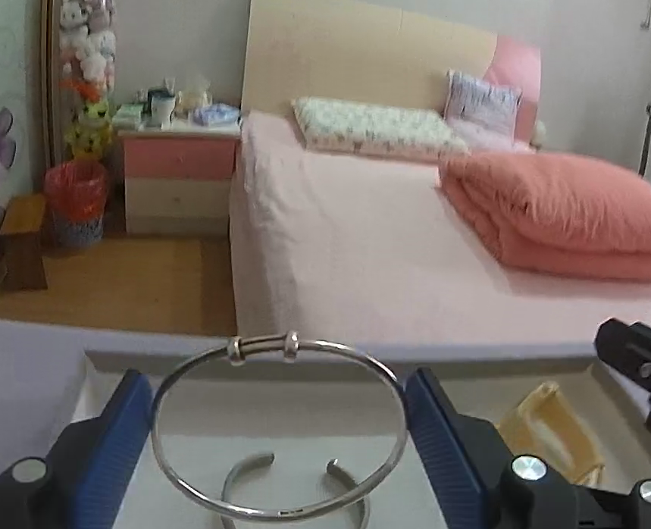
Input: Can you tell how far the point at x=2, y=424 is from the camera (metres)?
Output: 0.194 metres
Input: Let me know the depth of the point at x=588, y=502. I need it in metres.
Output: 0.066 metres
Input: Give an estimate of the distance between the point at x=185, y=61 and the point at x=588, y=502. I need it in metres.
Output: 2.104 metres
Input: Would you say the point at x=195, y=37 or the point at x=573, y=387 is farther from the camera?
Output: The point at x=195, y=37
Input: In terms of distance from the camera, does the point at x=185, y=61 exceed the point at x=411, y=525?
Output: Yes
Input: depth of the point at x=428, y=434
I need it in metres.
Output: 0.098 metres
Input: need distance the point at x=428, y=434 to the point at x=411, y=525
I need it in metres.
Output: 0.134 metres
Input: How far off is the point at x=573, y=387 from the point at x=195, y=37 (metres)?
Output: 1.987 metres
